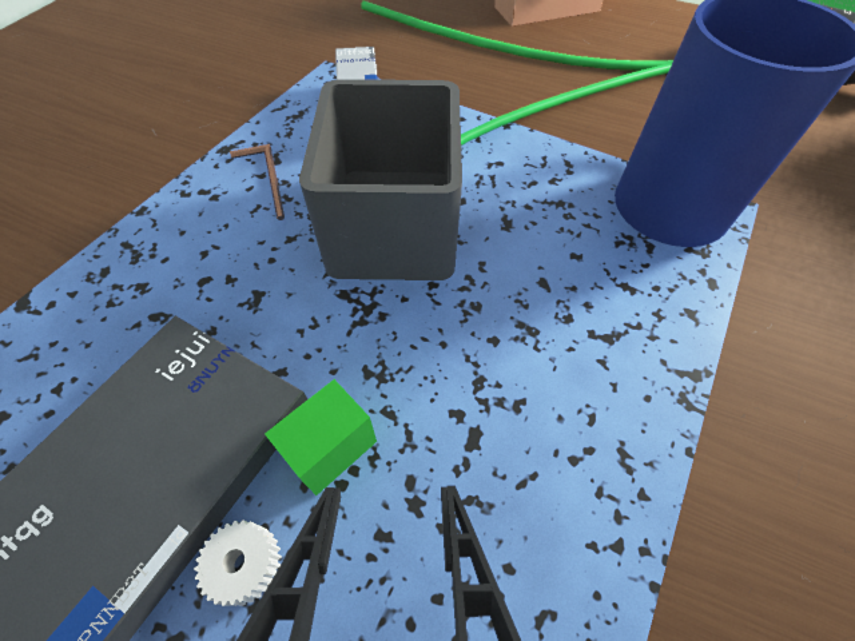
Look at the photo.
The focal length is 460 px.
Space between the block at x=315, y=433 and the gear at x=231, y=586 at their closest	2 centimeters
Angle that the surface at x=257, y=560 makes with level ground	0°
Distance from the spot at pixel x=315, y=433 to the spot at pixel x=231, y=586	6 centimeters
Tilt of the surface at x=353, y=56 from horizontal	0°
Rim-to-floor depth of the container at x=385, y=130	6 centimeters
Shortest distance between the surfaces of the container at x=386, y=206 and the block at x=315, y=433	8 centimeters
